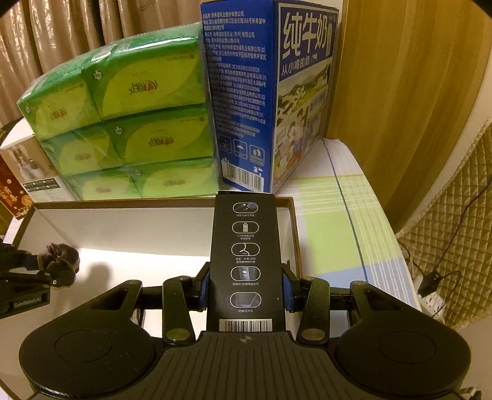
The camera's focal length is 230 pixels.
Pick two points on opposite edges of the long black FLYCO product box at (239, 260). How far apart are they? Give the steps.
Real size: about 3.8 cm
Edges: (210, 260), (280, 262)
Apparent size = sqrt((280 - 210)^2 + (262 - 260)^2) = 70 px
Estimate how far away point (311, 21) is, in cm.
19.3
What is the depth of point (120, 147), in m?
0.263
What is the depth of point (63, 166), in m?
0.271
